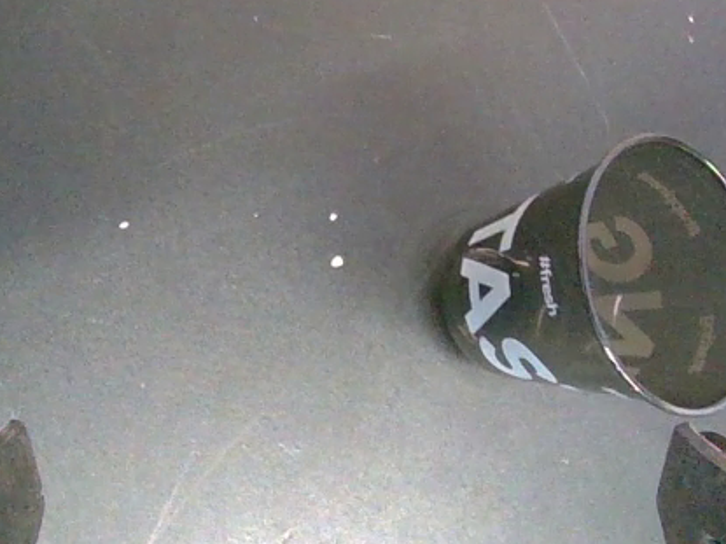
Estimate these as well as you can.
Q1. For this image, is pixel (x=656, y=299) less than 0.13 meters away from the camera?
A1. No

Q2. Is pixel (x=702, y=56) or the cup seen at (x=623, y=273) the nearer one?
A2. Going with the cup seen at (x=623, y=273).

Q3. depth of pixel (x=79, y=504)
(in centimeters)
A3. That's 21.0 centimeters.

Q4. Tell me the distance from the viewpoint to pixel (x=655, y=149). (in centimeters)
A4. It's about 23.2 centimeters away.

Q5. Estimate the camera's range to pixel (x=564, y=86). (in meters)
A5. The camera is 0.340 meters from pixel (x=564, y=86).

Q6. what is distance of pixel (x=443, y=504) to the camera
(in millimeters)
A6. Roughly 274 millimeters.

